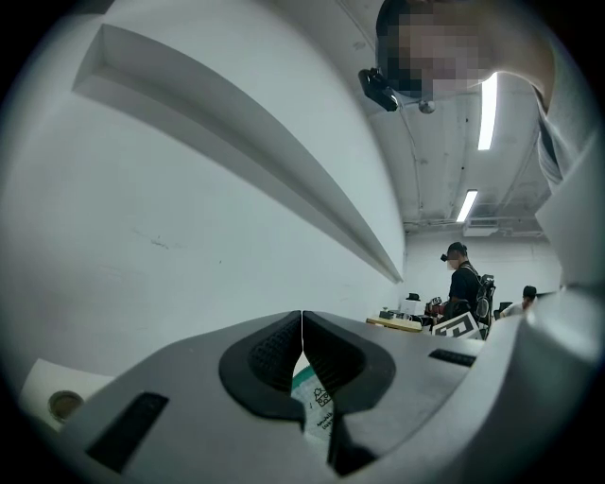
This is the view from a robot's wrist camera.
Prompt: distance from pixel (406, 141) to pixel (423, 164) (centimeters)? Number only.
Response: 82.7

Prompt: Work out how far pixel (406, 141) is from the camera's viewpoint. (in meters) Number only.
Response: 1.537

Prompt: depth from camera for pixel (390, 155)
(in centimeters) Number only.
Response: 187.8

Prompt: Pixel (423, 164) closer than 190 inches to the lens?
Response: yep

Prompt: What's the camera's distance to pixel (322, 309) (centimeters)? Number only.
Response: 77.7

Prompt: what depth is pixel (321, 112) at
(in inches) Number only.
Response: 21.9

